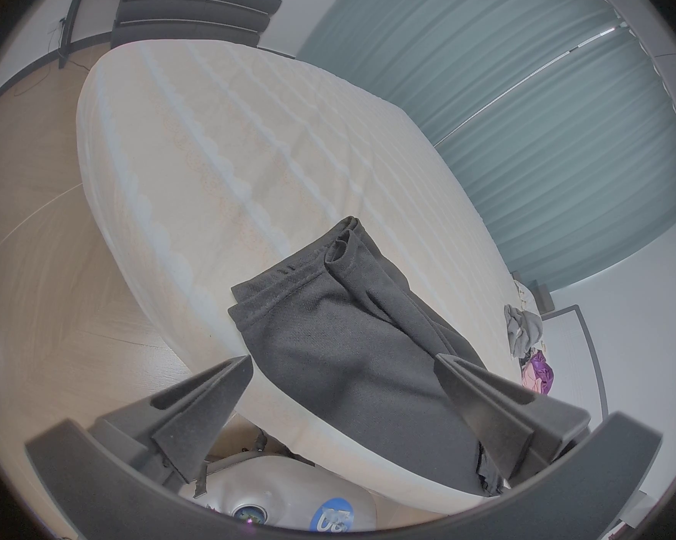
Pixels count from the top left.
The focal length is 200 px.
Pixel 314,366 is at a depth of 0.133 metres.
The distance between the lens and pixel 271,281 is 0.139 metres.
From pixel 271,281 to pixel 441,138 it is 1.693 metres.
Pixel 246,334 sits 0.120 metres from the camera.
